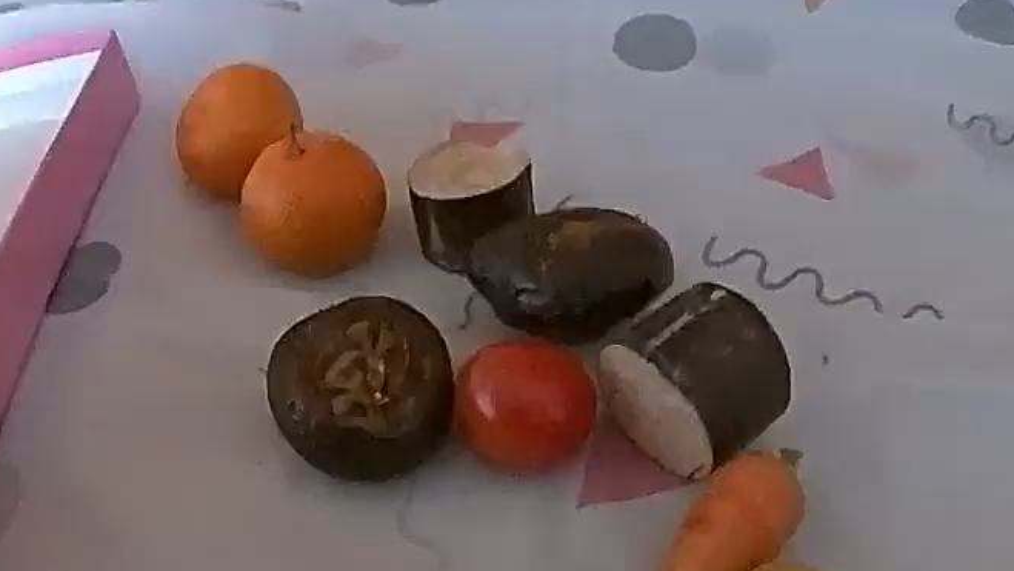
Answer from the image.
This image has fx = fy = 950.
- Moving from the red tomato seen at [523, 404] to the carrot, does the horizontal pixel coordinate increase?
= yes
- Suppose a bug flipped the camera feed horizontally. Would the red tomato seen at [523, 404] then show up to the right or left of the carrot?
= right
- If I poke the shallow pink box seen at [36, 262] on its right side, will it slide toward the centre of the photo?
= no
